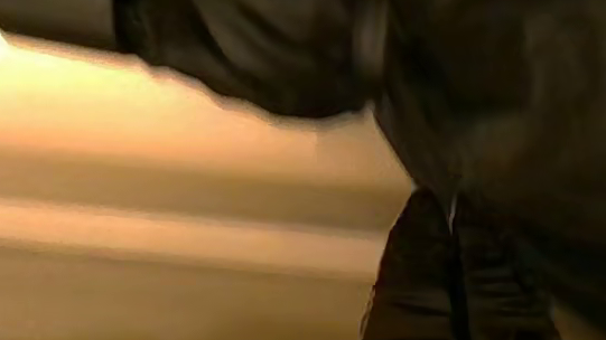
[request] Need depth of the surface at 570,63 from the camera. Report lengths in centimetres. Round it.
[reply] It's roughly 16 cm from the lens.
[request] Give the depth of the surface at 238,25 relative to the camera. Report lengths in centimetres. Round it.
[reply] Maybe 17 cm.
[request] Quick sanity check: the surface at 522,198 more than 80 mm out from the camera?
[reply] yes
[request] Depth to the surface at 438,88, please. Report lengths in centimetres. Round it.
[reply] Around 17 cm.
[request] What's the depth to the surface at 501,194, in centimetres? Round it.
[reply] That's 17 cm.
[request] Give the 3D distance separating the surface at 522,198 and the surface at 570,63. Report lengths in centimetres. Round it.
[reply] Straight line: 3 cm.
